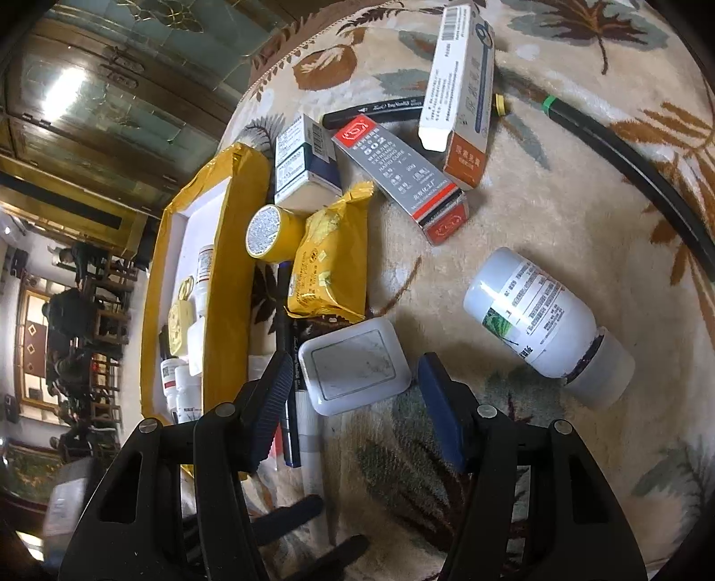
Checking pixel (222,347) against the white bottle at (545,322), the one with less depth is the white bottle at (545,322).
Of the leaf-patterned cloth at (559,215) and pixel (489,435), the one with the larger depth is the leaf-patterned cloth at (559,215).
In camera coordinates, the white square case at (353,364) has a depth of 12.3 centimetres.
In camera coordinates, pixel (566,312) has a depth of 7.6 centimetres.
Measured from the camera, pixel (187,126) is 107.0 centimetres away.
Between the yellow tray at (233,250) and pixel (141,240), the one more in the foreground is the yellow tray at (233,250).
The range from the camera to pixel (183,150) is 126.4 centimetres.
The camera sees pixel (142,177) at a depth of 147.0 centimetres.
